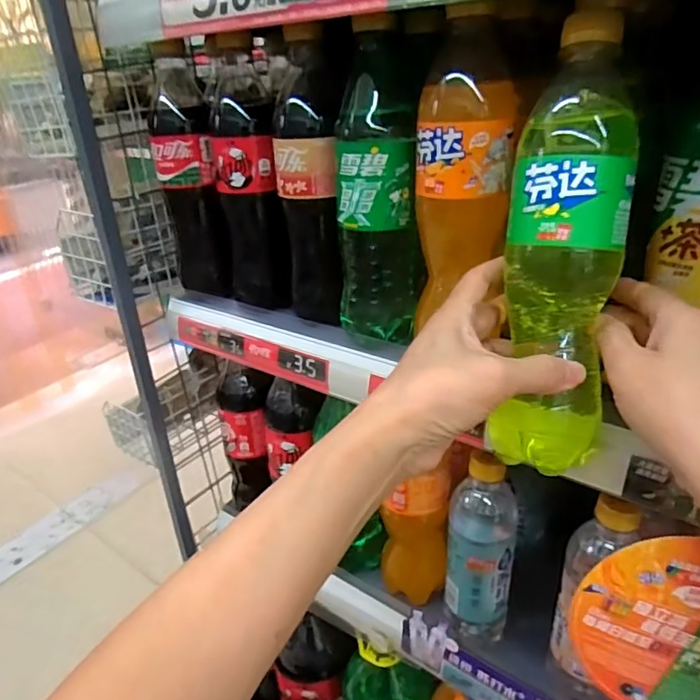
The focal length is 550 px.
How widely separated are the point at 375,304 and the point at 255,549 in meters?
0.246

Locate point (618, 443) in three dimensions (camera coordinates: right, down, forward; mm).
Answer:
(166, 58, 343)

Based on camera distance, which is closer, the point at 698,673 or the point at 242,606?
the point at 242,606

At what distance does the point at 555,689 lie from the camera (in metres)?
0.493

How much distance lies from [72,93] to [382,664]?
644 millimetres

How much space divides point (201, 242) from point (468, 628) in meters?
0.485

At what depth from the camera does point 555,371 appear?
11.18 inches

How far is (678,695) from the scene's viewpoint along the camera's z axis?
292 mm

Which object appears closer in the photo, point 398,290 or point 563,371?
point 563,371

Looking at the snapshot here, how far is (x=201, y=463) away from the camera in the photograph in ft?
2.385

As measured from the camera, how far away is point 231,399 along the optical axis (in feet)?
2.093

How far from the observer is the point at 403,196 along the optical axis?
15.85 inches

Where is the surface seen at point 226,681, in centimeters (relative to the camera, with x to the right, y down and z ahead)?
(-5.1, 13.7, 22.9)

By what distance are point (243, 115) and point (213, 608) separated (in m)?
0.400

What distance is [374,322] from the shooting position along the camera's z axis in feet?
1.499

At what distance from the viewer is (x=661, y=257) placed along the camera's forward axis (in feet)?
1.176

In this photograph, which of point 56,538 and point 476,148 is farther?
point 56,538

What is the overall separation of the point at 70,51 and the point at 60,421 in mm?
1637

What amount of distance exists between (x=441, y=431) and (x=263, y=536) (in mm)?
97

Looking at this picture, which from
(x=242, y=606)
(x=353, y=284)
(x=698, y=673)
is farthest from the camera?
(x=353, y=284)

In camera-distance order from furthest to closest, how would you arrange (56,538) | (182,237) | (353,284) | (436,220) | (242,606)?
1. (56,538)
2. (182,237)
3. (353,284)
4. (436,220)
5. (242,606)

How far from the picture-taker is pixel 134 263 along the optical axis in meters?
0.623

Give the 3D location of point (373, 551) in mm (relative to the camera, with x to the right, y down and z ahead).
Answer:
(27, 229, 628)
